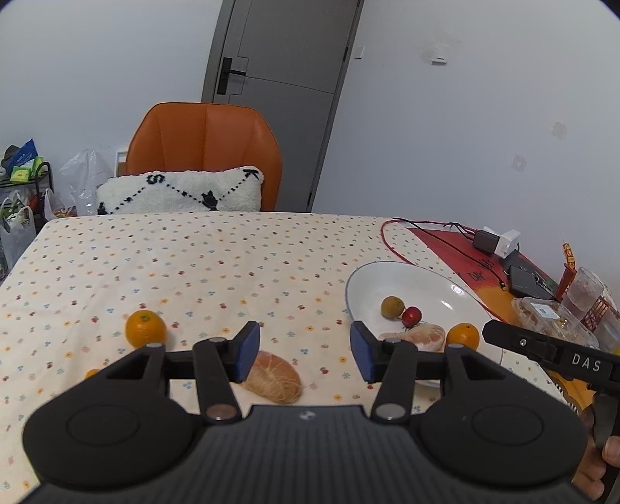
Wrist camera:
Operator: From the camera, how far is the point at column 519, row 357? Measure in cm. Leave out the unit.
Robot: 31.2
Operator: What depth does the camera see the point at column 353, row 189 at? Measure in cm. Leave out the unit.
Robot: 166.2
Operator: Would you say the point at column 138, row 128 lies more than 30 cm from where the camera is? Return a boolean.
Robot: True
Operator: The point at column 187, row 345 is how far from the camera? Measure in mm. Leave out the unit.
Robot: 244
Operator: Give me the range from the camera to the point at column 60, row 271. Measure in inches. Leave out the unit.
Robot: 10.4
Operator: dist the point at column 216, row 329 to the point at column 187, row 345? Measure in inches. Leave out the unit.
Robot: 1.4
